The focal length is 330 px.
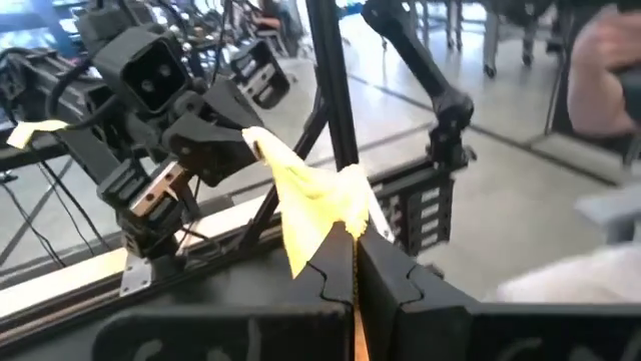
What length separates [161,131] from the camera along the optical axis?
26.0 cm

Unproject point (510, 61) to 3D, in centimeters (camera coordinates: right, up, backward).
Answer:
(206.9, 134.9, -355.2)

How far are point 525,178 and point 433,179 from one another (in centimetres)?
162.5

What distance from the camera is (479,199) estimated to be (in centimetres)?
187.9

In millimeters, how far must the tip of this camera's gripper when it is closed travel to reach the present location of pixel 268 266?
472

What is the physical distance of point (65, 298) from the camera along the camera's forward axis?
1.800 ft

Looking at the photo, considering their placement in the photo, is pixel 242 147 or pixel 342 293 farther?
pixel 242 147

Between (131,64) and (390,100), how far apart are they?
3.399 metres

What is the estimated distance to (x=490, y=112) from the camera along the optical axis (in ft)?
8.854

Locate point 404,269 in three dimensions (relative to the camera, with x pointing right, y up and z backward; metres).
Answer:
(0.018, -0.019, -0.072)

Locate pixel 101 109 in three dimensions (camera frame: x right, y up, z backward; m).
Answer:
(-0.213, 0.071, -0.309)

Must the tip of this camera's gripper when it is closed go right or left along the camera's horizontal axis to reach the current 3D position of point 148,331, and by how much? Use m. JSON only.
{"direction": "left", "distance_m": 0.029}

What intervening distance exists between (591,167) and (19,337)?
8.351 ft

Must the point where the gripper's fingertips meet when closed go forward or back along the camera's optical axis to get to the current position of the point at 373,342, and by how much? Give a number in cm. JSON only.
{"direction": "back", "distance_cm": 2.9}

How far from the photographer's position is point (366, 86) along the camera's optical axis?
391.8 centimetres

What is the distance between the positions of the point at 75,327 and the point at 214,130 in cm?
49.3

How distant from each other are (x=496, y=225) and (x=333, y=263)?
1863 mm

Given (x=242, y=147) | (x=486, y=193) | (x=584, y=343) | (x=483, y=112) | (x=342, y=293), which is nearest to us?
(x=584, y=343)

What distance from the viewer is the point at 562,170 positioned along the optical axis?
1.970 meters

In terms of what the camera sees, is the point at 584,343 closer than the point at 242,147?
Yes

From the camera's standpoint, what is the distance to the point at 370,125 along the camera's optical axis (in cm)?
299.1

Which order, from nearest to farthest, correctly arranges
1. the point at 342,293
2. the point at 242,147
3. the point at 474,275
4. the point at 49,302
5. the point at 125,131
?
the point at 342,293 → the point at 242,147 → the point at 125,131 → the point at 49,302 → the point at 474,275

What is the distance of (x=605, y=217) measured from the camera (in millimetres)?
635

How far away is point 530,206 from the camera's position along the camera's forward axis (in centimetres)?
176.0

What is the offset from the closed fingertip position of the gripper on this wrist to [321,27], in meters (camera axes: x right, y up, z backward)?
(-0.013, 0.248, -0.365)

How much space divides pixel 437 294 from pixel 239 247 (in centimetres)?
56.2

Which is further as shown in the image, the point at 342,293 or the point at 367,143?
the point at 367,143
